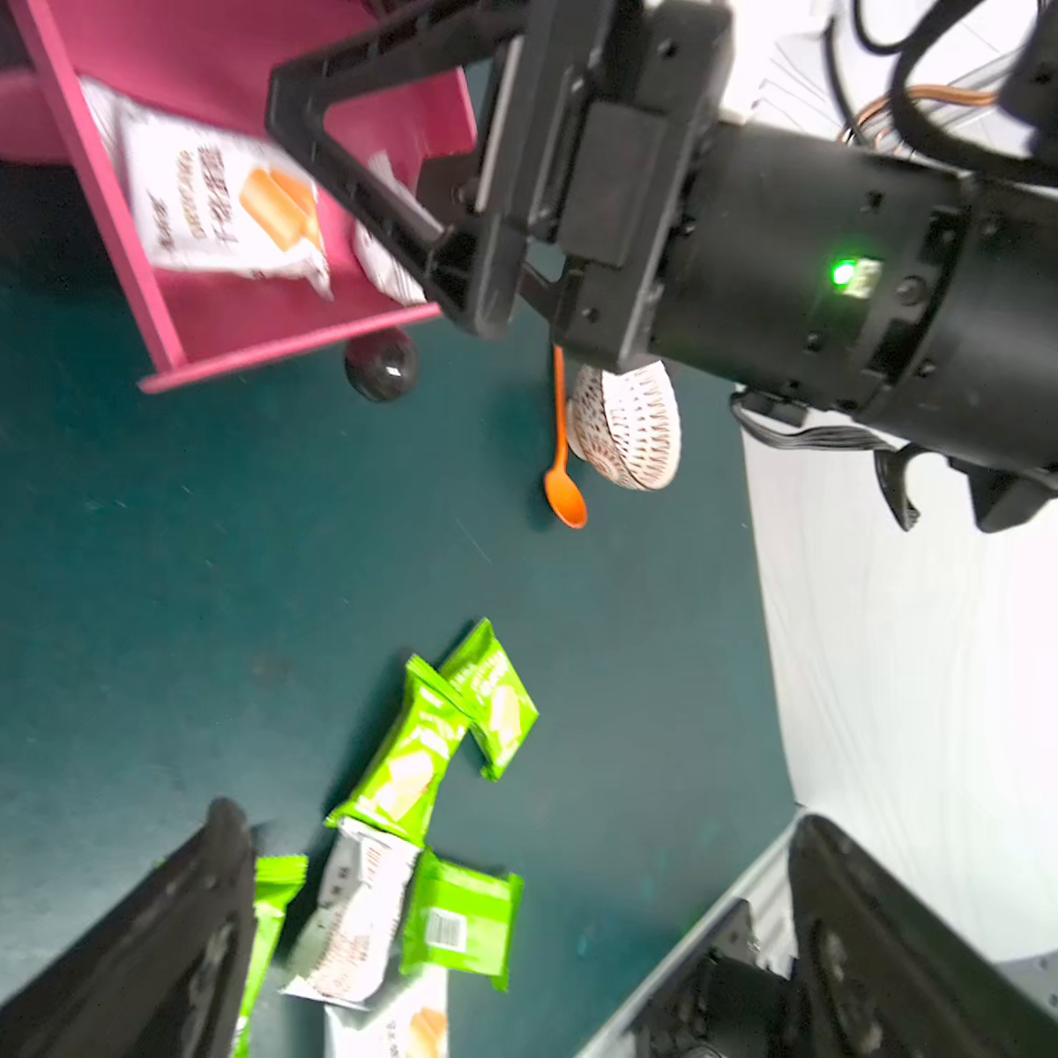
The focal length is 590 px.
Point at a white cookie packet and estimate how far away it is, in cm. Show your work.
Location: (219, 196)
Endpoints: (175, 269), (225, 129)
Apparent size = √((225 − 175)² + (269 − 129)²) = 149 px
Real size ≈ 5.3 cm
Distance = focal length × real size ÷ apparent size = 590 × 5.3 ÷ 149 = 21.0 cm
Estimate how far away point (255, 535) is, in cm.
26.9
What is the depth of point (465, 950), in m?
0.307
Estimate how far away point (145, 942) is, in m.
0.067
